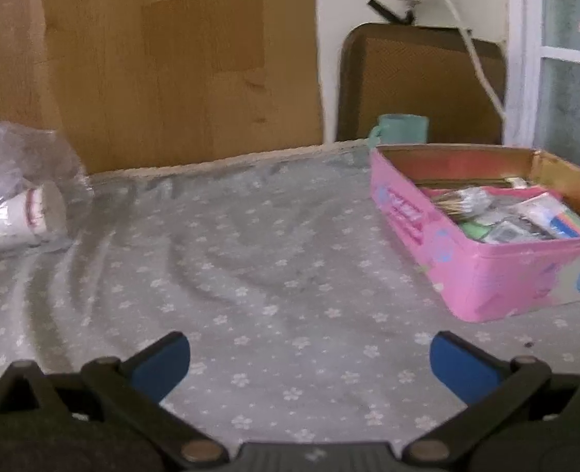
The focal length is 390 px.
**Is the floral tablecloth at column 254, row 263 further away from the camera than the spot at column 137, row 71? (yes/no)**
No

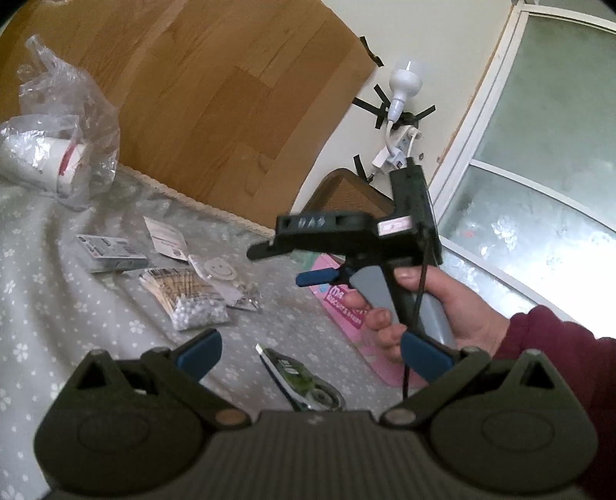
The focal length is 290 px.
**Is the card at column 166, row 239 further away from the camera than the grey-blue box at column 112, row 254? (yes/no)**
Yes

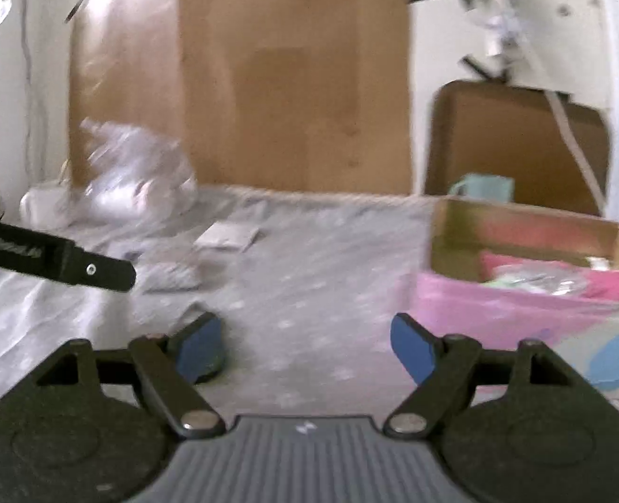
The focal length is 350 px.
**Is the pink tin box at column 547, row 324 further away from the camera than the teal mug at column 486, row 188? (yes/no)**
No

